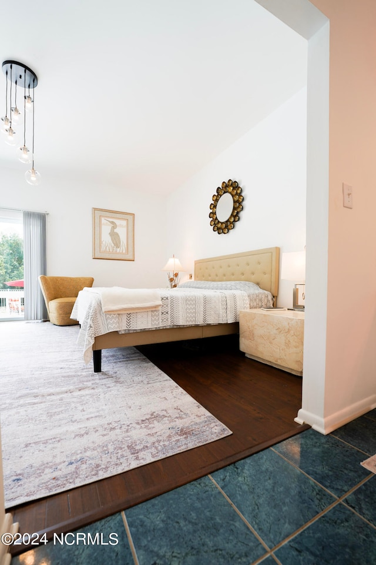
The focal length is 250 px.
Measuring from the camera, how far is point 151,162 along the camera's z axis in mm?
4266

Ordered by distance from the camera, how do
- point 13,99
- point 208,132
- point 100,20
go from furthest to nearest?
point 208,132
point 13,99
point 100,20

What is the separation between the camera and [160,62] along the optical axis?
229 cm

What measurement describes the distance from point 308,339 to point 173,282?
153 inches

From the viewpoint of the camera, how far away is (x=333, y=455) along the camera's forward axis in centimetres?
106

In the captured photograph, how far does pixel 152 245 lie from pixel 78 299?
3.14 metres

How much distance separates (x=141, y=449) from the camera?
42.8 inches

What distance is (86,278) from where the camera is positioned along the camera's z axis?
15.4ft

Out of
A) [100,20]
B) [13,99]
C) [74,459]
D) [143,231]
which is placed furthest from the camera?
[143,231]

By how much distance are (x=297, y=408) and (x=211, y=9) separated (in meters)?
2.87

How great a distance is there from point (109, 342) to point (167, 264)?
2744 millimetres

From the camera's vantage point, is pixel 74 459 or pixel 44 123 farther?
pixel 44 123

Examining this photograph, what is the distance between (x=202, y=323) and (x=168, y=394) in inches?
34.3

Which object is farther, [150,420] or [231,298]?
[231,298]

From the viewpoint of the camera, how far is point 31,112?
9.60 feet

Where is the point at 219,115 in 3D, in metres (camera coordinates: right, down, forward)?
(0.39, -2.07, 3.05)

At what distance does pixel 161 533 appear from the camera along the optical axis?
0.72 m

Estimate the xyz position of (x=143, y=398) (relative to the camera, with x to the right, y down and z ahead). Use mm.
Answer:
(-283, 735, 1563)

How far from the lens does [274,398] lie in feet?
5.21

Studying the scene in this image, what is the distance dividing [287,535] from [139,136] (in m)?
4.03

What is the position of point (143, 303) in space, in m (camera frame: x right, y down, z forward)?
(-0.37, 0.18, 2.06)

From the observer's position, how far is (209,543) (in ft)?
2.27
